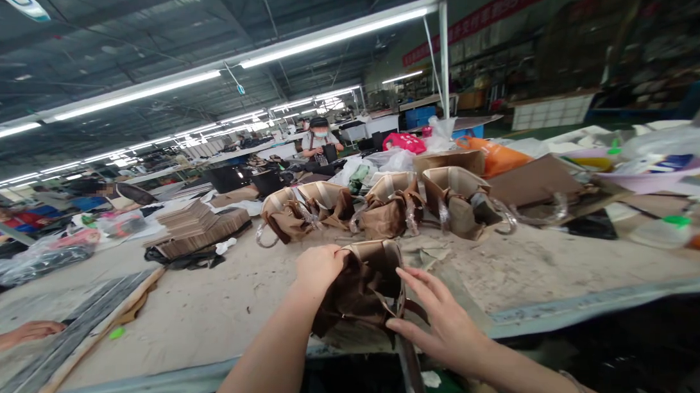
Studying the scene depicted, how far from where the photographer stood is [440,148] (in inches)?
56.25

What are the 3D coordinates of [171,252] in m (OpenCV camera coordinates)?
(-0.782, 0.327, 0.781)

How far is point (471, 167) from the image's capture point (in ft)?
3.28

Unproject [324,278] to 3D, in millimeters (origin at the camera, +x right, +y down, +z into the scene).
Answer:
(-40, 173, 309)

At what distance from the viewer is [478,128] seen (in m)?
2.27

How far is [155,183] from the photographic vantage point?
5.74 meters

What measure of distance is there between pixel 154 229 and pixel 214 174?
0.72 meters

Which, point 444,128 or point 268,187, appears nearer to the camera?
point 268,187

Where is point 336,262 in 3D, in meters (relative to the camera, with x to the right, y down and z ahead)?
(-0.024, 0.156, 0.350)

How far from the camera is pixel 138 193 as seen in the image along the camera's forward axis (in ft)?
6.24

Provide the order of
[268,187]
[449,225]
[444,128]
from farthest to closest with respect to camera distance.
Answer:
[444,128], [268,187], [449,225]

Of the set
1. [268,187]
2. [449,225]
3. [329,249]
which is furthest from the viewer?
[268,187]

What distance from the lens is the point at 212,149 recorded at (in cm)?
598.8

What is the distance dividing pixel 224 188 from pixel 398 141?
4.156 ft

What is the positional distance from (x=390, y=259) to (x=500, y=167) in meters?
0.73

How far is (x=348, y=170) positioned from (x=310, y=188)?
21.0 cm

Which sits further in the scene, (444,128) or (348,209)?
(444,128)

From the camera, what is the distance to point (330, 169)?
1426 millimetres

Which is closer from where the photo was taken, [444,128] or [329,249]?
[329,249]

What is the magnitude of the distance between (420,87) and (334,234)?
9.74m

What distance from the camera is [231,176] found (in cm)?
129.5

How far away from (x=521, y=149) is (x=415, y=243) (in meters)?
0.90

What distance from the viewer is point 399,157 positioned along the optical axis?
38.22 inches
